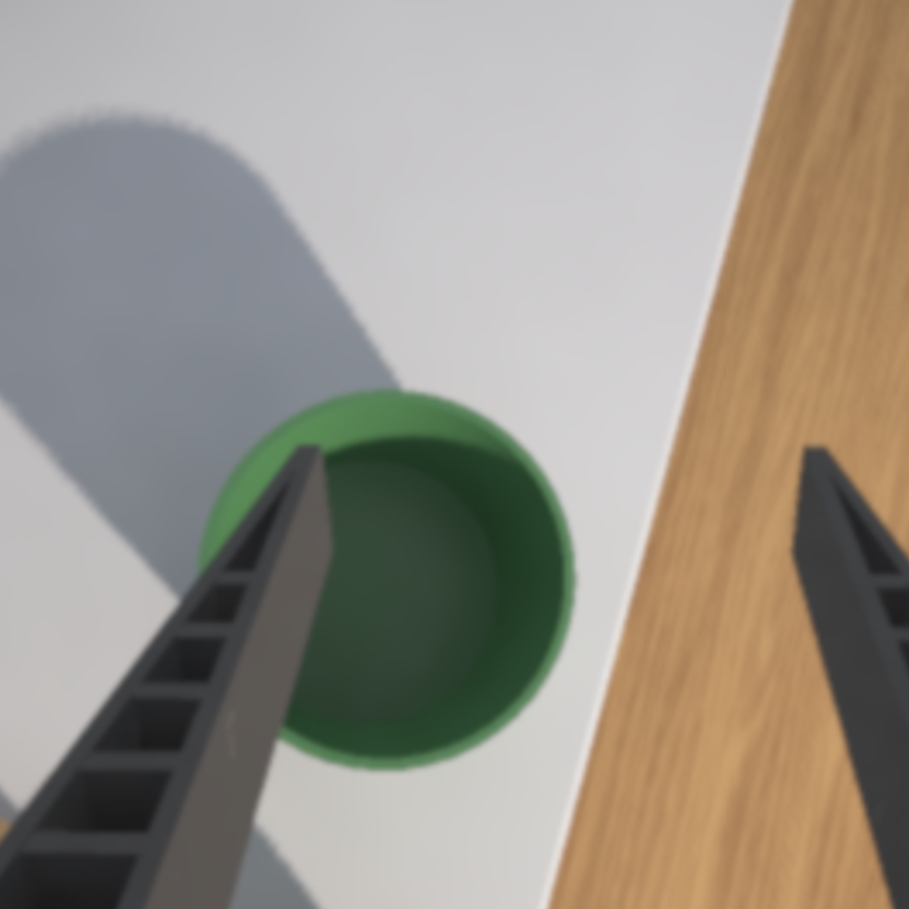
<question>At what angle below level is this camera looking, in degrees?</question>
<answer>76°</answer>
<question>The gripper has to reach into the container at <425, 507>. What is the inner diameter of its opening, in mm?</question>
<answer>74 mm</answer>
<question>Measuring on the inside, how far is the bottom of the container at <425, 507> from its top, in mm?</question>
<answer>52 mm</answer>
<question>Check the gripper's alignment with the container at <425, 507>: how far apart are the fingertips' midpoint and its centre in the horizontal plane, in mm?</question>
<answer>10 mm</answer>
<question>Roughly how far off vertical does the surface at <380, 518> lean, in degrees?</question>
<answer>90°</answer>
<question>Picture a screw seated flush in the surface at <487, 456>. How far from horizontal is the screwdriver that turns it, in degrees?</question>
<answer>4°</answer>
